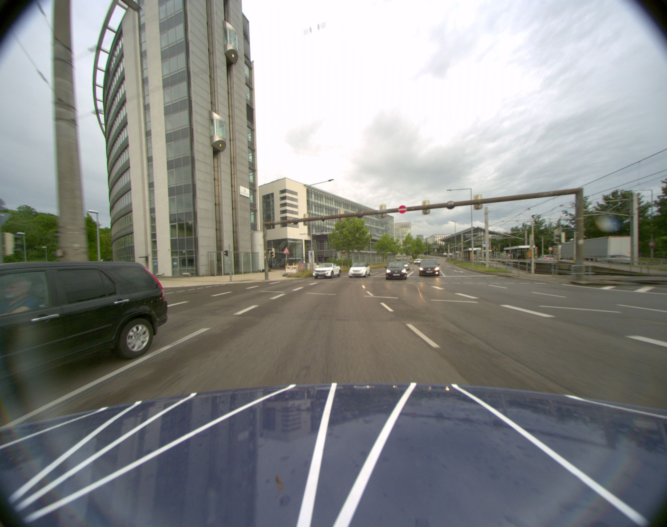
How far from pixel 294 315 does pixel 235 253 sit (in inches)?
1233

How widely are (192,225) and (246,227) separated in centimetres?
712

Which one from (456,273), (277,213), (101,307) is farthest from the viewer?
(277,213)

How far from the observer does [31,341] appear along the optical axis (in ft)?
8.75

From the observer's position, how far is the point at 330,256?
63990 mm

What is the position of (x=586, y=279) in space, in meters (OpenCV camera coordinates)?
(15.50, 0.80, 14.44)

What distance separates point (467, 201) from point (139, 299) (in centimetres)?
1715

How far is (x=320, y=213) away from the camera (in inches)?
2793

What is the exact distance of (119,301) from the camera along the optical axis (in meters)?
3.82

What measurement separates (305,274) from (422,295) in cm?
1595

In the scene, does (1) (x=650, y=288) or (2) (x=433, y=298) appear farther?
(1) (x=650, y=288)

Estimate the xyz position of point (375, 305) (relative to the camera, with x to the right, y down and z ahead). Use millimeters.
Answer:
(1512, 1465, 8692)

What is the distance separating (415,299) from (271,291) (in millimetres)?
8277

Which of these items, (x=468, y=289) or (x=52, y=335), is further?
(x=468, y=289)

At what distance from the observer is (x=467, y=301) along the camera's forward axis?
8997 mm

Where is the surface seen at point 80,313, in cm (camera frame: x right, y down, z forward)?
(-384, 71, 354)

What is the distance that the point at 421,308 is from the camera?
804cm

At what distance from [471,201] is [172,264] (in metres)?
33.9

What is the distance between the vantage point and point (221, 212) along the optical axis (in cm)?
3179

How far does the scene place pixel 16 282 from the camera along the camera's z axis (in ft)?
9.03

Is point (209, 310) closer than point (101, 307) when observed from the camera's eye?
No

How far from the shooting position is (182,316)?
7.79 m

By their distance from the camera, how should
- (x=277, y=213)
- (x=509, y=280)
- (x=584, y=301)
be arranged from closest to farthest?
(x=584, y=301), (x=509, y=280), (x=277, y=213)
